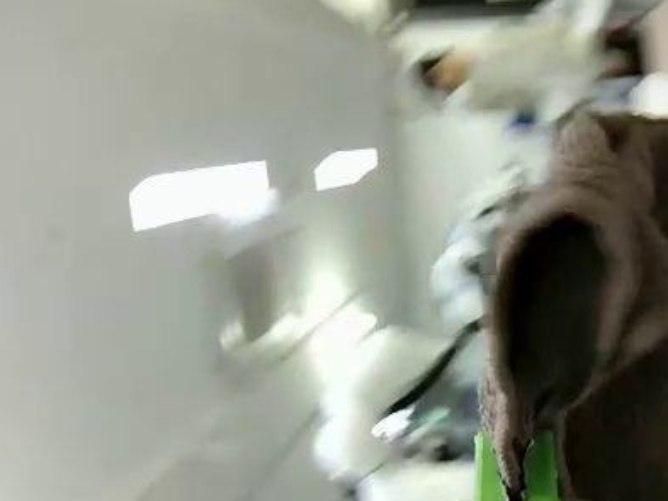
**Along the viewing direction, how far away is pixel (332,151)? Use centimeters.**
About 437 cm from the camera.

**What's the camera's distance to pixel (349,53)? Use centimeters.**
Pixel (349,53) sits about 485 cm away.

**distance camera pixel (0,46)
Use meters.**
I'd say 1.73 m.

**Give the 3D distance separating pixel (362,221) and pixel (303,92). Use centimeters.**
Around 127 cm, point to point.

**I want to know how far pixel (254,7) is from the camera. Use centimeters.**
It's roughly 337 cm from the lens.

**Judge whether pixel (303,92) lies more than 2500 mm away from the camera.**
Yes

